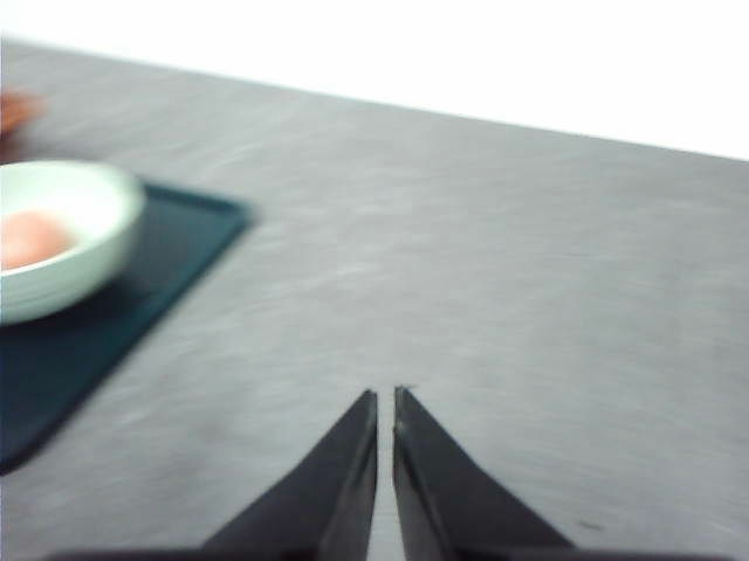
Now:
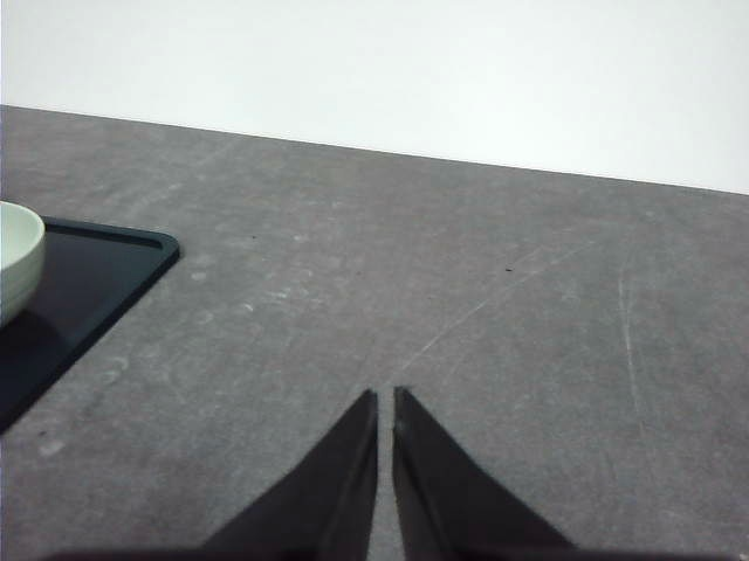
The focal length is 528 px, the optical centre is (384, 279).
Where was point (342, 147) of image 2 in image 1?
[415, 107]
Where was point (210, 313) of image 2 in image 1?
[278, 284]
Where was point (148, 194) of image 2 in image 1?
[225, 154]
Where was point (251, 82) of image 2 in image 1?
[327, 36]
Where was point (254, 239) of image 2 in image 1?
[322, 207]
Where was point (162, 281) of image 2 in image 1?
[236, 247]
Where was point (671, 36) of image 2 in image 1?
out of view
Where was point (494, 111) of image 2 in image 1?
[579, 74]
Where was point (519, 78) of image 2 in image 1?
[610, 40]
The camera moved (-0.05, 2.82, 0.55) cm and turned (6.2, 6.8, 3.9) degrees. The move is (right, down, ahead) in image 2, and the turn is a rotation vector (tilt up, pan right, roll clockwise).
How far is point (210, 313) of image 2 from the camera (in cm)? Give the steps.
In image 1: (278, 284)
Lens distortion: small
Without the rotation = (278, 284) rotated by (-6.2, -6.8, -3.9) degrees = (212, 352)
Disparity in y = 352 − 313 = 39 px
Pixels from centre = 352 − 279 = 73 px
Depth = (focal length × move down − pixels from centre × move ahead) / disparity = (528 × 2.82 − 73 × 0.55) / 39 = (1488.96 − 40.15) / 39 = 1448.81 / 39 = 37.1 cm
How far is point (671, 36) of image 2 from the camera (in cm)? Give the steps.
In image 1: out of view, so can't triangulate
Depth ≈ 61.4 cm
